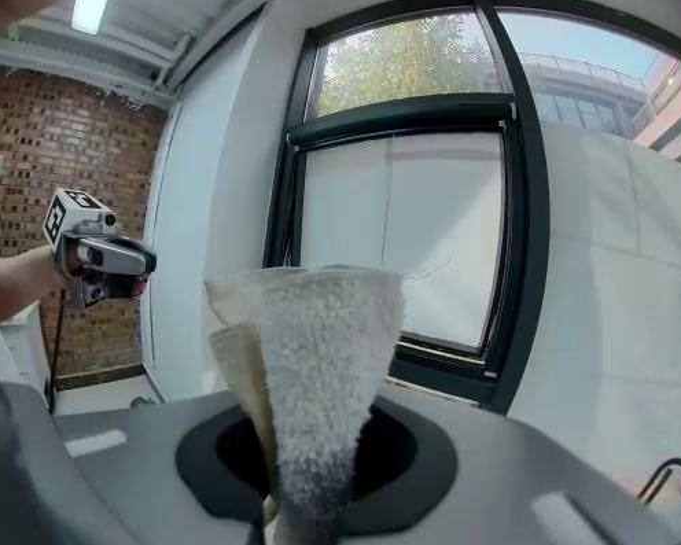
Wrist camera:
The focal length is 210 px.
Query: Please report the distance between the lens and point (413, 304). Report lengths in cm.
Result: About 69.6 cm from the camera.
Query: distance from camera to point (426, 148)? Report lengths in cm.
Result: Approximately 64.1 cm.
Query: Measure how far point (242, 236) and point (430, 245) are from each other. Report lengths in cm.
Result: Around 68.8 cm.
